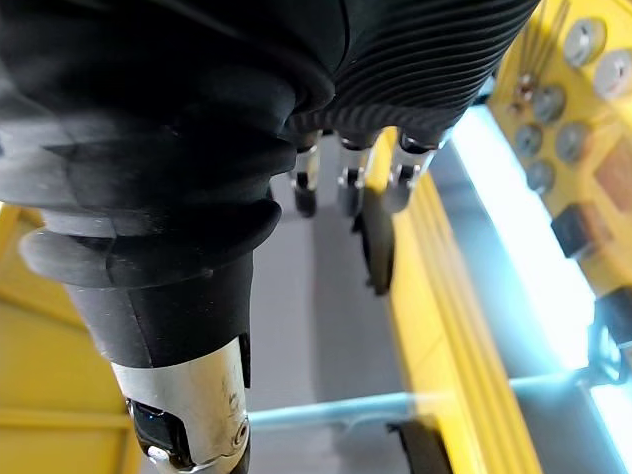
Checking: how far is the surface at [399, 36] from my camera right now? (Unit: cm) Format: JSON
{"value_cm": 7.0}

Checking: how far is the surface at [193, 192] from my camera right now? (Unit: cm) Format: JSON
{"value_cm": 5.6}

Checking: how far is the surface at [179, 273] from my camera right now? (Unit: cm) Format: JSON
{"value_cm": 6.0}

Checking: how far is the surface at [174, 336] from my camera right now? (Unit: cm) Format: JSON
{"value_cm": 7.4}

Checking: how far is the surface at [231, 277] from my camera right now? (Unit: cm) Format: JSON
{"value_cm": 7.4}

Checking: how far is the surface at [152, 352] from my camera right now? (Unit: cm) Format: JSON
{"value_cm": 7.5}

